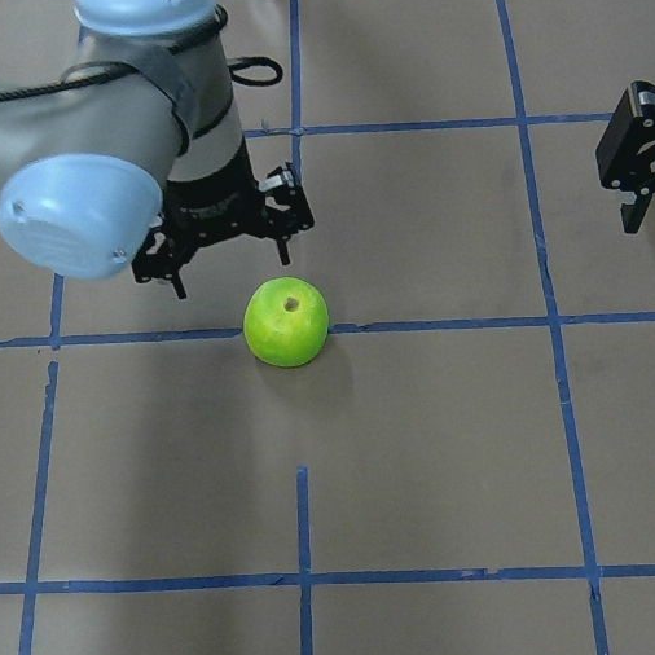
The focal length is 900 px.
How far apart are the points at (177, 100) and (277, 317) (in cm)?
34.2
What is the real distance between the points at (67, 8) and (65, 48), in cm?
6.9
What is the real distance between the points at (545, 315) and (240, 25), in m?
0.488
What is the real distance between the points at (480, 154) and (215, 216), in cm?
41.5
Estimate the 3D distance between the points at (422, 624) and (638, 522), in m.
0.211
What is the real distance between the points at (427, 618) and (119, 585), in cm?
26.8
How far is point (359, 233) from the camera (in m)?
0.925
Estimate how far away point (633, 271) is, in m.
0.893
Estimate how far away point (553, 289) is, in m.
0.886
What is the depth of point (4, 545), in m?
0.812
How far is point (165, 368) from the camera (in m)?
0.873
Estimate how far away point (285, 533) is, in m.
0.802
